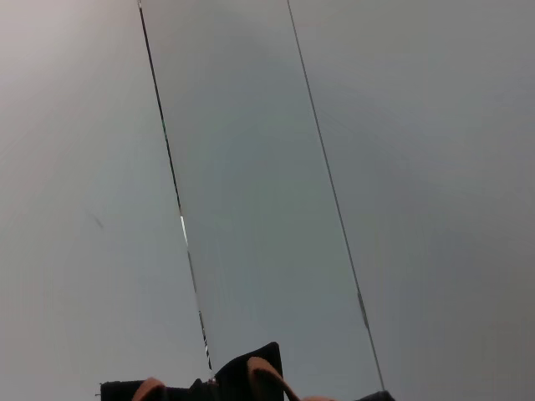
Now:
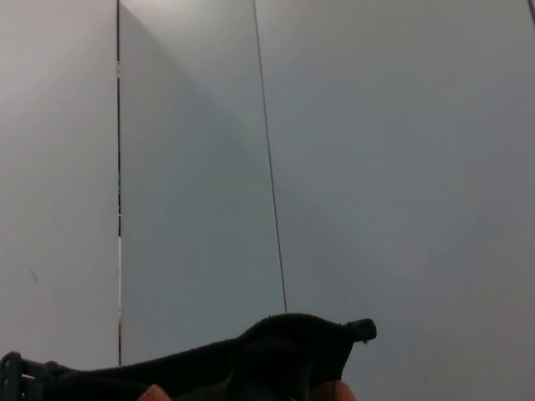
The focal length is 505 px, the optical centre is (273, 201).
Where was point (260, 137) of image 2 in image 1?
[289, 42]
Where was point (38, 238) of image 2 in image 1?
[95, 186]
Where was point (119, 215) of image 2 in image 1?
[168, 150]
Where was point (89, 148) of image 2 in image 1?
[125, 87]
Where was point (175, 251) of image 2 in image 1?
[226, 179]
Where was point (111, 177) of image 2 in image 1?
[153, 113]
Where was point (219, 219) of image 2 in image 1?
[262, 139]
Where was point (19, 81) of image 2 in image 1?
[41, 31]
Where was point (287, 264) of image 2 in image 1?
[337, 175]
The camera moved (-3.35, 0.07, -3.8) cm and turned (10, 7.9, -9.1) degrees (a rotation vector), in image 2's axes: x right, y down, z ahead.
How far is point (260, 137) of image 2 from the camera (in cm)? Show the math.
In image 1: (289, 42)
Lens distortion: small
Without the rotation = (289, 42) rotated by (-10, -7.9, 9.1) degrees = (237, 133)
Disparity in x = 237 − 260 = -23 px
Pixels from centre = 237 − 273 = -36 px
Depth = (focal length × move right − pixels from centre × move ahead) ÷ disparity = (505 × (-3.35) − (-36) × (-3.8)) ÷ (-23) = (-1691.75 − 136.8) ÷ (-23) = -1828.55 ÷ (-23) = 79.5 cm
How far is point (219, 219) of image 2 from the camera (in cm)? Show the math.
In image 1: (262, 139)
Lens distortion: small
Without the rotation = (262, 139) rotated by (-10, -7.9, 9.1) degrees = (195, 221)
Disparity in x = 195 − 219 = -24 px
Pixels from centre = 195 − 273 = -78 px
Depth = (focal length × move right − pixels from centre × move ahead) ÷ disparity = (505 × (-3.35) − (-78) × (-3.8)) ÷ (-24) = (-1691.75 − 296.4) ÷ (-24) = -1988.15 ÷ (-24) = 82.8 cm
